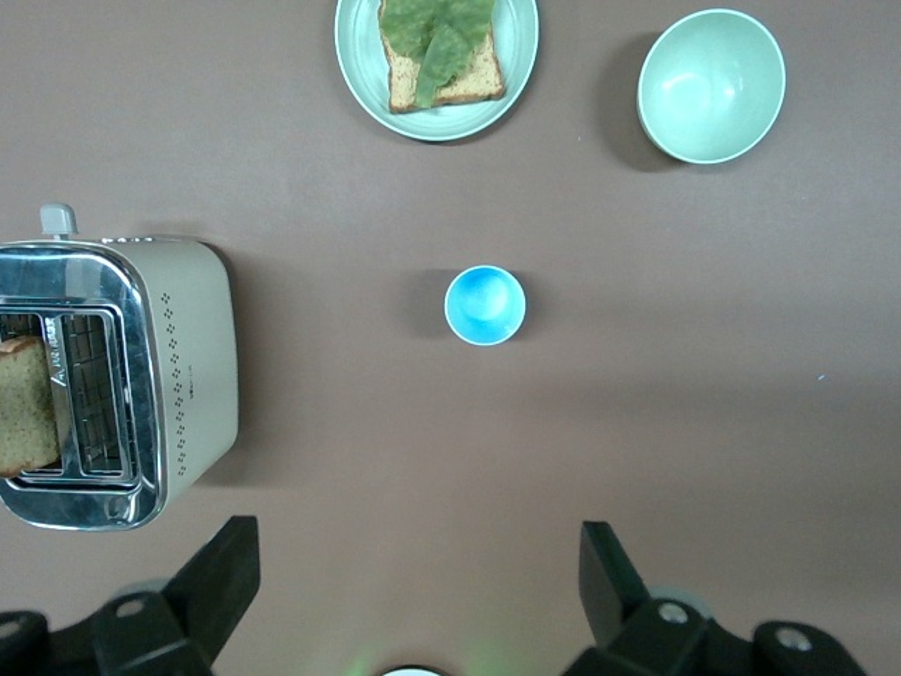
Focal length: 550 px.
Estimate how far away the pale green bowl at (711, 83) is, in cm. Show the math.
Actual span ≈ 13.2 cm
Edge pixels: (638, 85), (784, 85)
Span in pixels = 784 − 638 = 146 px
Distance from the camera = focal length × actual span ÷ span in pixels = 550 × 13.2 ÷ 146 = 49.7 cm
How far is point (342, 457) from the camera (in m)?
0.647
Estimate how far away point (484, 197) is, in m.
0.583
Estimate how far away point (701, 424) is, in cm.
62.7
